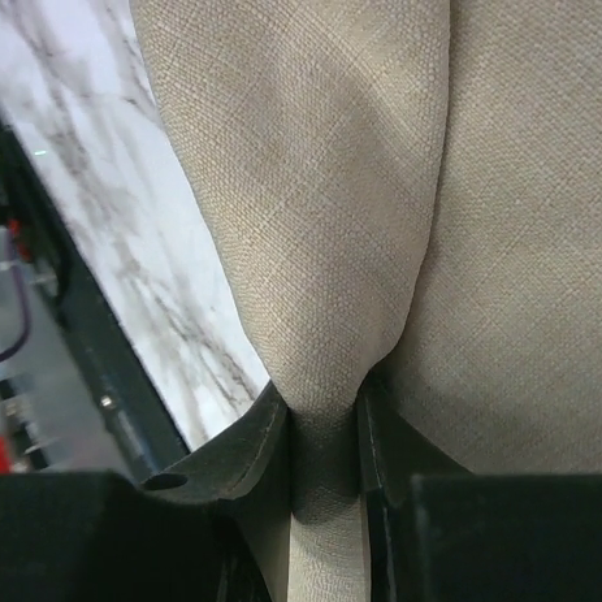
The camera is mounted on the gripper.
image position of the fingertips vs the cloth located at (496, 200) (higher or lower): lower
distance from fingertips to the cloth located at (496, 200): 0.07 meters
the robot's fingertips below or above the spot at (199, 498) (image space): above
